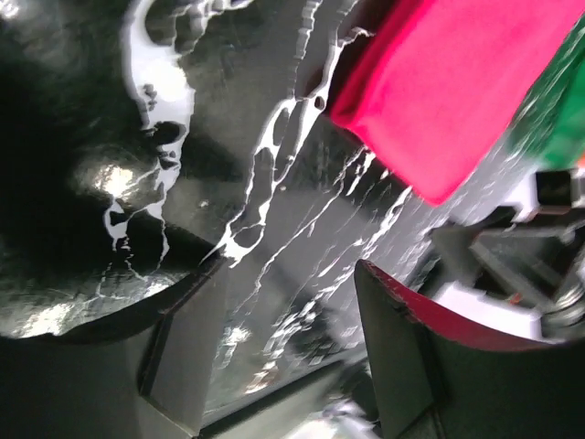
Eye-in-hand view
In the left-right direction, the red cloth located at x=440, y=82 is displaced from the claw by 2.8 inches to the right.
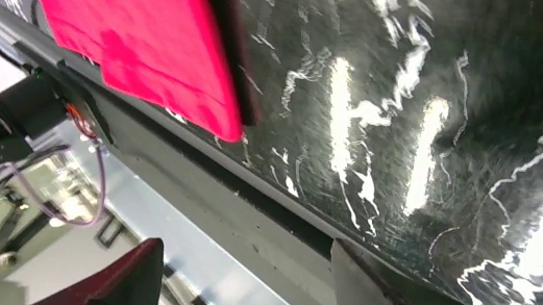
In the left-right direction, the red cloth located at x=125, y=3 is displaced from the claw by 2.5 inches to the left.
